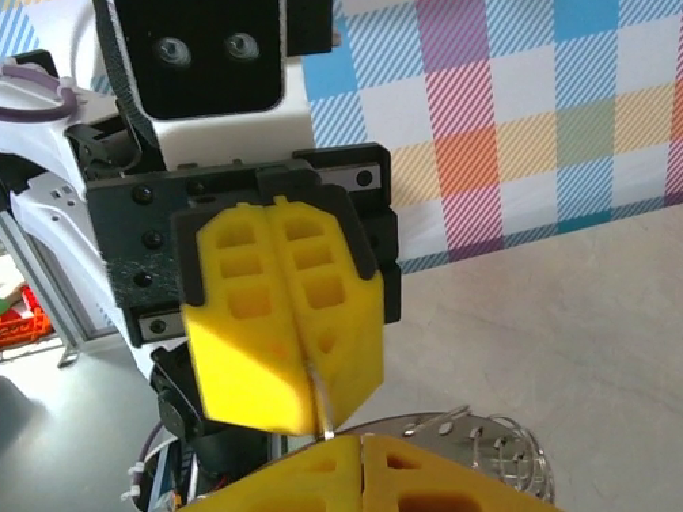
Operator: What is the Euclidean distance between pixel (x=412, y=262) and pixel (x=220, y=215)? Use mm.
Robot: Best guess: 675 mm.
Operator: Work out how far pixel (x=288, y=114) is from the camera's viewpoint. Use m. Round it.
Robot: I'd estimate 0.18 m.
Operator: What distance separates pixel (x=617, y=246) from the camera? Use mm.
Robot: Estimated at 696 mm.
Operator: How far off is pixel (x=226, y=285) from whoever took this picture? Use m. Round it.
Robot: Maybe 0.13 m.
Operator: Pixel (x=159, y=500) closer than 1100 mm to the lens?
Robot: Yes.
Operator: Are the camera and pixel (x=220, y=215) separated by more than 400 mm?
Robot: No.
